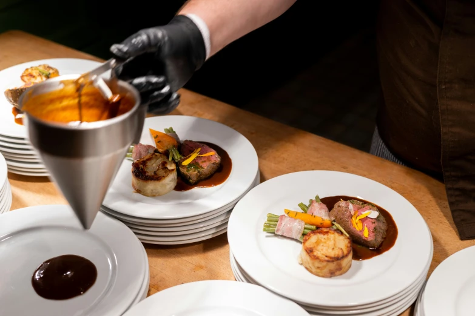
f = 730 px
Tell me the distance from the viewpoint to the white dinner plate seen at column 286, row 250. A rough figure will do. Write numbers in words.
=> one hundred five centimetres
Along the viewing direction, how far away is the roasted carrot seen at column 309, row 218? A rough figure will do. Write numbers in words.
=> one hundred eight centimetres
What's the z-distance of the empty white plate seen at column 216, row 302 from the camera? A rough figure will do. Write numbers in words.
=> ninety-seven centimetres
Checking: how far is the white dinner plate seen at column 286, row 250 from the empty white plate seen at column 216, row 302? A rough figure will do. Write numbers in words.
=> fourteen centimetres
Give me the range from the camera to the black nitrile glove. A rough figure will do. Write numbers in words.
=> one hundred eight centimetres
If I drew a straight line from the roasted carrot seen at column 309, row 218 to the spot at pixel column 206, row 48, how long would it be? A rough figure will do. Write numbers in words.
=> thirty-two centimetres
What is the Euclidean distance between the black nitrile glove seen at column 161, row 61 and the spot at pixel column 204, row 43? A rough figure will do. Write numbers in words.
=> nine centimetres
What's the distance to the spot at pixel column 241, row 149 from the camera position? A rough figure will do. Write numbers in words.
=> one hundred twenty-three centimetres
